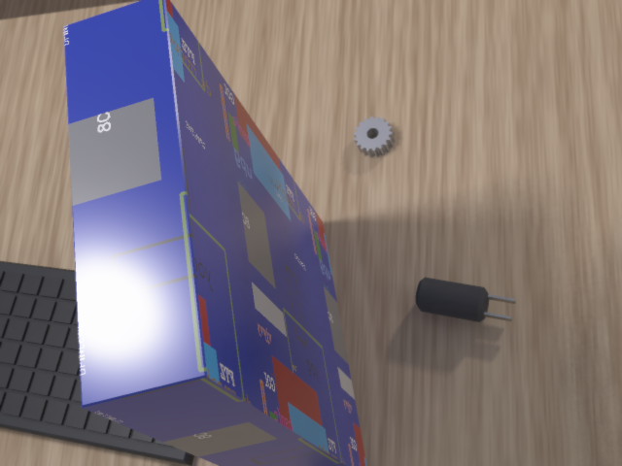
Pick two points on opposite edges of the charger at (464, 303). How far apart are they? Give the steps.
Physical size ≈ 2.4 cm
Edges: (462, 319), (468, 284)
Apparent size = √((468 − 462)² + (319 − 284)²) = 36 px
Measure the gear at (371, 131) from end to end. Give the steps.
Physical size ≈ 3.3 cm
Edges: (365, 118), (383, 155)
Apparent size = √((383 − 365)² + (155 − 118)²) = 41 px
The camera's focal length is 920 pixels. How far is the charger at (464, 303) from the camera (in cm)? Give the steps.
Depth = focal length × physical size ÷ apparent size = 920 × 2.4 ÷ 36 = 61.3 cm
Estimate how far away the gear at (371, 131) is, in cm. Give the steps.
Depth = focal length × physical size ÷ apparent size = 920 × 3.3 ÷ 41 = 74.0 cm
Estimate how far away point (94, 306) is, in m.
0.39
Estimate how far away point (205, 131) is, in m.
0.45
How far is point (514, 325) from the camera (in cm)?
62.9
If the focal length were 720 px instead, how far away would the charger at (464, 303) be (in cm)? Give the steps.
Depth = focal length × physical size ÷ apparent size = 720 × 2.4 ÷ 36 = 48.0 cm
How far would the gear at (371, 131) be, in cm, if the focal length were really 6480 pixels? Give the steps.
Depth = focal length × physical size ÷ apparent size = 6480 × 3.3 ÷ 41 = 521.6 cm
